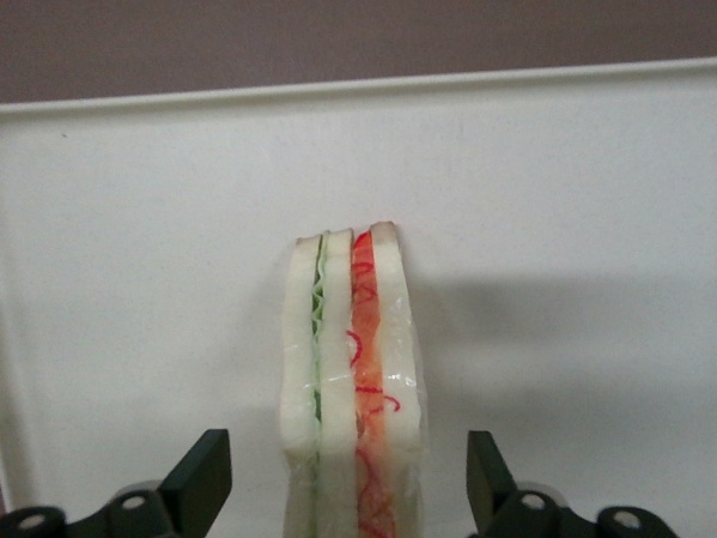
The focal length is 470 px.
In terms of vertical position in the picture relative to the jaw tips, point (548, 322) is further up.
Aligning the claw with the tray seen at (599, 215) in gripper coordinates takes 11 centimetres right and 8 centimetres up.
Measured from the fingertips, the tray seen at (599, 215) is 15 centimetres away.
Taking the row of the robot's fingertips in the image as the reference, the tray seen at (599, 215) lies above it.
